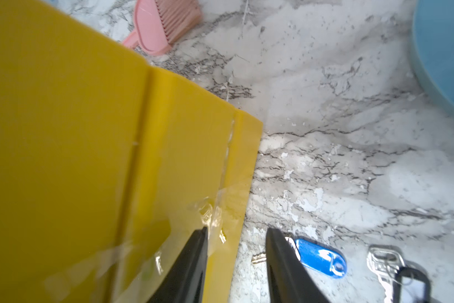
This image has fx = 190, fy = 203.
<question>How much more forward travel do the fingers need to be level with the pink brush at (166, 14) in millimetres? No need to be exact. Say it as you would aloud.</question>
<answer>two hundred fifty-eight millimetres</answer>
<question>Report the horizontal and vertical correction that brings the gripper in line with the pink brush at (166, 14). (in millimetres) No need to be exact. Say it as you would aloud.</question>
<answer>one hundred millimetres to the left, then one hundred fifteen millimetres up</answer>
